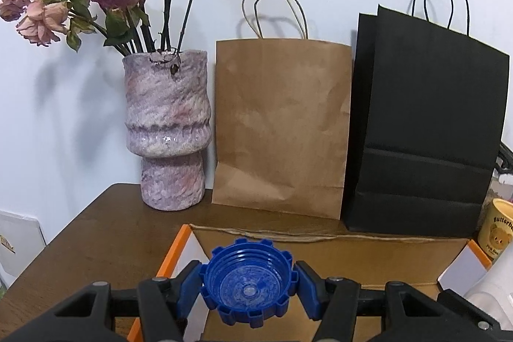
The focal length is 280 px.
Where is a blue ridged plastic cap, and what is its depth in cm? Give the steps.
Location: (249, 279)
Opposite edges: (202, 281), (296, 285)
Size in the image = √((296 − 202)² + (285 − 281)²) = 94 px
True size ≈ 4.7 cm
Distance = focal length × true size ÷ size in the image = 280 × 4.7 ÷ 94 = 14.0 cm
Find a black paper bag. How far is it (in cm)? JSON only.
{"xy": [429, 88], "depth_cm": 29.0}
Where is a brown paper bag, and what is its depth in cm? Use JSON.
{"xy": [282, 93], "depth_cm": 36.8}
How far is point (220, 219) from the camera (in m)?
0.406
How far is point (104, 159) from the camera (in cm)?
51.5
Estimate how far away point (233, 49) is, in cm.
36.5
